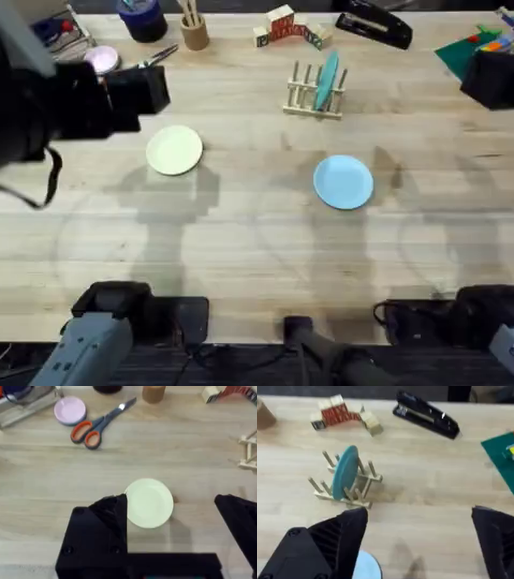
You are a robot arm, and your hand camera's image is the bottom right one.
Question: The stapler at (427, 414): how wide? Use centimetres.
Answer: about 5.6 centimetres

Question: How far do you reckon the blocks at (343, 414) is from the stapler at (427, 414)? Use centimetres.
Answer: about 21.5 centimetres

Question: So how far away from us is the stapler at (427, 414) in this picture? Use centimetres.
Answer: about 56.2 centimetres

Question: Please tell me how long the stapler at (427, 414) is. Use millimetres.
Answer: about 168 millimetres

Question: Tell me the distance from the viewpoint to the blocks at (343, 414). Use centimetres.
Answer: about 58.5 centimetres

